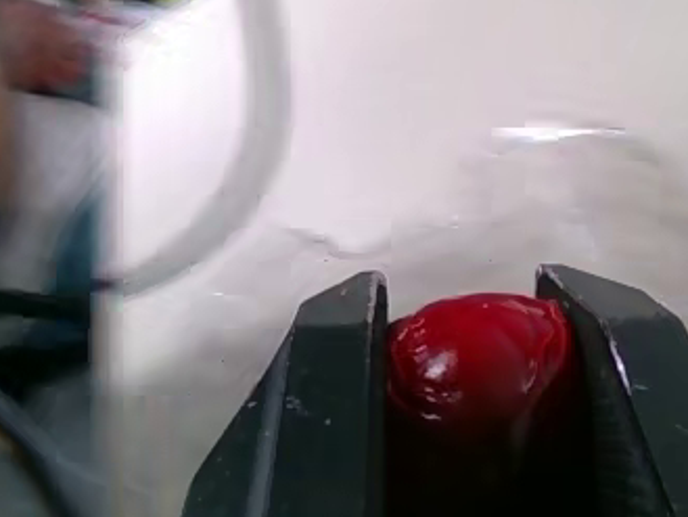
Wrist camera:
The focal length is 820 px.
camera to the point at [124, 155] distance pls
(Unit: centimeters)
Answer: 55.6 cm
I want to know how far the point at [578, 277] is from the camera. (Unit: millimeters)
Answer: 87 mm
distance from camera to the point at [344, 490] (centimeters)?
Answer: 6.1 cm
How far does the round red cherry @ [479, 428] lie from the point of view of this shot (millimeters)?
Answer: 74 mm
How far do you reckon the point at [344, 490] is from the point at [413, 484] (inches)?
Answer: 0.7 in
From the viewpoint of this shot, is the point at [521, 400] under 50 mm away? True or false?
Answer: false
